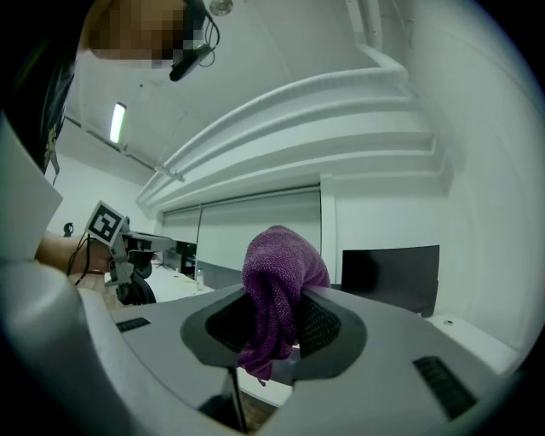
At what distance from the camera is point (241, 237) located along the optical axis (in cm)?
140.1

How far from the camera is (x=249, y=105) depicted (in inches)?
25.30

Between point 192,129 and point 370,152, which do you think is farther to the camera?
point 192,129

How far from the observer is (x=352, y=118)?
809mm

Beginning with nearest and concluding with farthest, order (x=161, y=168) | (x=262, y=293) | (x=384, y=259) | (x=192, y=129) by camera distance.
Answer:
(x=262, y=293), (x=384, y=259), (x=161, y=168), (x=192, y=129)

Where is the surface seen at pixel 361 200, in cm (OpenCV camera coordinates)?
(59.7, -11.4, 79.0)

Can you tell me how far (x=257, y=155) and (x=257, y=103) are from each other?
53.1 cm

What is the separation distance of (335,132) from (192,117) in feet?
8.23

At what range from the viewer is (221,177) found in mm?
1483

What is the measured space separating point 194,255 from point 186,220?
2.390ft

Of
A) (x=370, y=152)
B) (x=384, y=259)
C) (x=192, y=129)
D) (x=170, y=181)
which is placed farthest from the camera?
(x=192, y=129)

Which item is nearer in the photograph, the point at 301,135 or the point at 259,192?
the point at 301,135

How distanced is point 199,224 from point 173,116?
2.19 metres

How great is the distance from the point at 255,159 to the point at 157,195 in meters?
2.80

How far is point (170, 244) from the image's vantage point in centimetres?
26.1

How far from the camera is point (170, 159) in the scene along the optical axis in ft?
3.70

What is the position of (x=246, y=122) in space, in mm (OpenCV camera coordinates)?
(-378, -1242, 1433)

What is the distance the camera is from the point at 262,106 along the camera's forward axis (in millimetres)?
641

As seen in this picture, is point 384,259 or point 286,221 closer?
point 384,259

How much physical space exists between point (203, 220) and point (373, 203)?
6.687 ft

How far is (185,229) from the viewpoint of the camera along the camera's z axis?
1.99 m

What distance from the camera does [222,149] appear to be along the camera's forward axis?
101.8 cm

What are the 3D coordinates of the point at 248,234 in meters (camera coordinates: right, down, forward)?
(-0.296, 0.192, 1.370)
